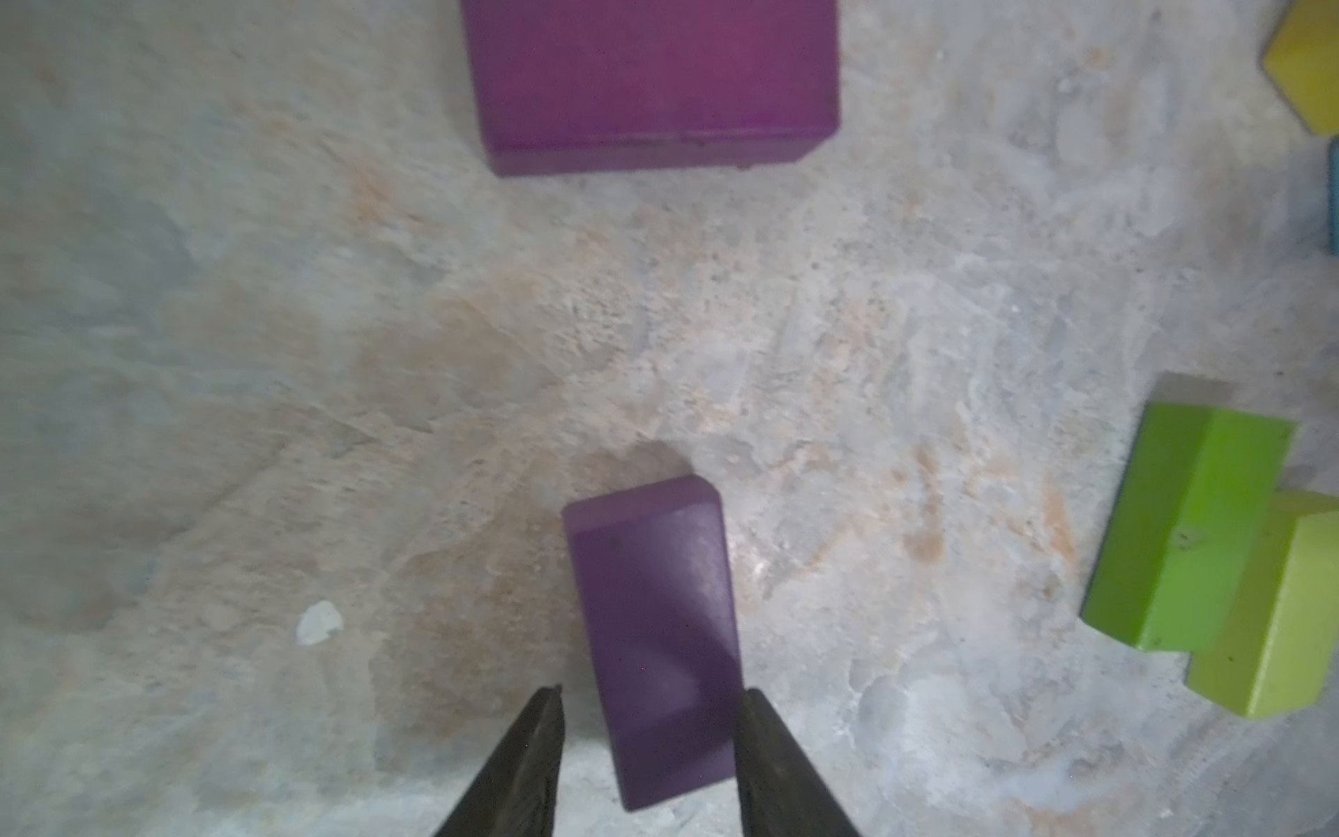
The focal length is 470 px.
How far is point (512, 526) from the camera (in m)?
0.092
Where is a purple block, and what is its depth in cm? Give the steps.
Pixel: (657, 577)
Edge pixels: (592, 656), (736, 627)
Apparent size = √((736 − 592)² + (656 − 627)²) = 147 px
Physical size ≈ 2.7 cm
Distance from the camera = focal length × physical size / apparent size = 470 × 2.7 / 147 = 8.6 cm
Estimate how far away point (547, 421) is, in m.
0.089
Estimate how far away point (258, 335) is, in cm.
7.7
